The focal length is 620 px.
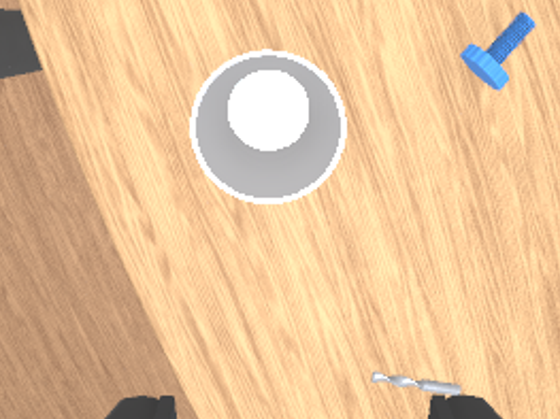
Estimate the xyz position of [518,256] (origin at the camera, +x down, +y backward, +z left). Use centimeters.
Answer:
(4.0, -48.3, -19.4)

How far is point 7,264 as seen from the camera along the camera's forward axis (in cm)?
145.7

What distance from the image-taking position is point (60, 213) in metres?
1.421

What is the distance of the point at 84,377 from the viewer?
1549 millimetres

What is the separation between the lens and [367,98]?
1.461 feet

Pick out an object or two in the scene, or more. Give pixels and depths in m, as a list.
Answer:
- bolt (497, 52): 0.412 m
- cup (269, 126): 0.446 m

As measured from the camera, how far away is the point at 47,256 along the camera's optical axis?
1451mm

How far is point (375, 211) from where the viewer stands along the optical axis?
470 mm

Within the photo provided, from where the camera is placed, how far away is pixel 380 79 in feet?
1.448

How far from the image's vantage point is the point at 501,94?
1.461 feet
